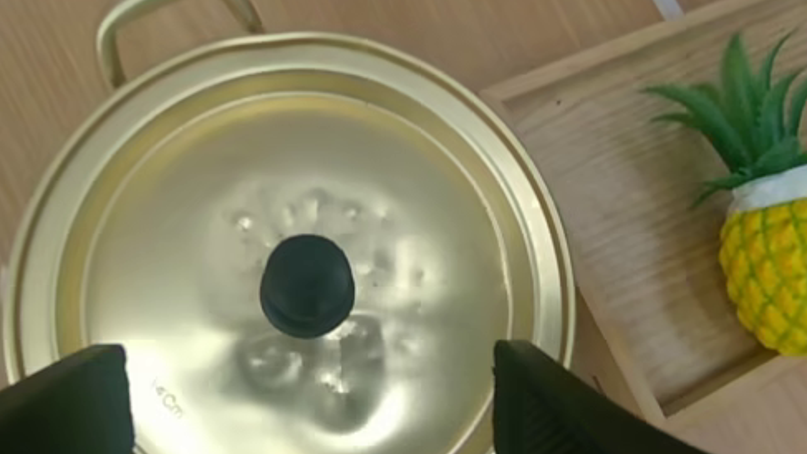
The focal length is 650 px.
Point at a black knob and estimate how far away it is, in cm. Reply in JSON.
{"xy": [307, 282], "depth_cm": 17.3}
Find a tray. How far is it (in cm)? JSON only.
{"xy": [620, 173], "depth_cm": 29.3}
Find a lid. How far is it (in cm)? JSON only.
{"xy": [262, 305], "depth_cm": 18.3}
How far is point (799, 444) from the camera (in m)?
0.28
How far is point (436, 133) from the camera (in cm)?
22.0
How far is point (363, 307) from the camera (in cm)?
19.4
